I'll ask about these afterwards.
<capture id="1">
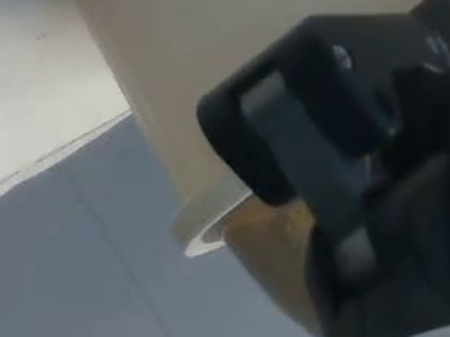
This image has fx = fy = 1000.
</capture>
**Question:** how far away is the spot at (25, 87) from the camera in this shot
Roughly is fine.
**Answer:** 0.56m.

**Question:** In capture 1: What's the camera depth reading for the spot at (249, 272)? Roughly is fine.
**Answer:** 0.43m.

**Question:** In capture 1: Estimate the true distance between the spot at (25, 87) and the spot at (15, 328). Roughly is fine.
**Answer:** 0.81m.

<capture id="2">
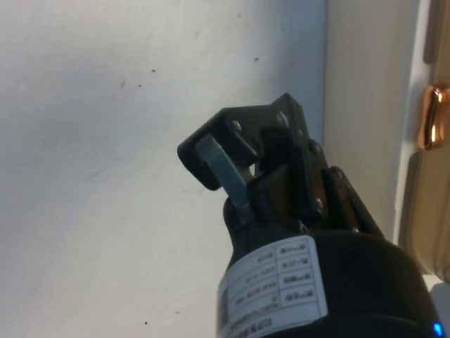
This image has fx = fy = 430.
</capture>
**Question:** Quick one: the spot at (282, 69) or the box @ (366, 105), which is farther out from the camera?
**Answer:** The spot at (282, 69).

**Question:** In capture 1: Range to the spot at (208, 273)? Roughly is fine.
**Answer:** 1.32m.

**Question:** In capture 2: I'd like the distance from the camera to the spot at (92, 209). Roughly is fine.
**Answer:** 0.38m.

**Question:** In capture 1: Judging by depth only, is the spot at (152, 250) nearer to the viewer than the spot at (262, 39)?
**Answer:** No.

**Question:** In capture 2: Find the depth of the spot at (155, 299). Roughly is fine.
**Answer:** 0.45m.

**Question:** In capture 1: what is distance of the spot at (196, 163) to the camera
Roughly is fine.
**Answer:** 0.41m.

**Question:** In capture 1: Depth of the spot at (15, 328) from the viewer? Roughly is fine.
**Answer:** 1.31m.

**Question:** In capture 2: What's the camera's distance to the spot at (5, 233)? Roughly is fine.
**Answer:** 0.37m.

